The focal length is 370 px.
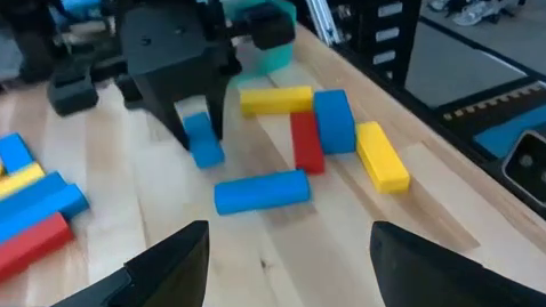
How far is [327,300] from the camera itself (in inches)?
9.14

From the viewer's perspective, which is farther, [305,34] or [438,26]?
[438,26]

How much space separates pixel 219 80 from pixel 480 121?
63.67 inches

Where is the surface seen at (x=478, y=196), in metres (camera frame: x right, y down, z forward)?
(0.157, 0.034, 0.287)

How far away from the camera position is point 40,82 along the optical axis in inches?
19.39

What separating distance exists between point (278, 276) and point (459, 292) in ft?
0.632

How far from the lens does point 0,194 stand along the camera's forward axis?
1.020ft

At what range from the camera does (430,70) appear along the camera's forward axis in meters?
1.959

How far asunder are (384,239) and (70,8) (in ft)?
2.161

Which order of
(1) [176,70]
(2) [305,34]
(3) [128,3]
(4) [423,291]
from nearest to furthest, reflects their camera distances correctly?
(4) [423,291], (1) [176,70], (3) [128,3], (2) [305,34]

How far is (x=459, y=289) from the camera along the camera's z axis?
2.66 inches

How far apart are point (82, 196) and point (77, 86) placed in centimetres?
10.2

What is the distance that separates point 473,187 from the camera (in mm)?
295

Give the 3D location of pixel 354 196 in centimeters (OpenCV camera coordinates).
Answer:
(6.5, 3.5, 29.7)

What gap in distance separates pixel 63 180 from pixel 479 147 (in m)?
0.367

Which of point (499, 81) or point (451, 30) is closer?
point (499, 81)

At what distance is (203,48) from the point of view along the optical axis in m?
0.207

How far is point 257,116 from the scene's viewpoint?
1.285 feet

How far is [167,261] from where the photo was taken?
7.4 centimetres

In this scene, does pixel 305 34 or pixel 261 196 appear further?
pixel 305 34

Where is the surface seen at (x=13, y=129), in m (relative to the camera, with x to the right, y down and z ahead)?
(-0.300, -0.028, 0.414)

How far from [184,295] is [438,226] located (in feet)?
0.778

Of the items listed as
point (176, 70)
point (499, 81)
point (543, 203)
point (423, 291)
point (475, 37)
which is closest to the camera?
point (423, 291)
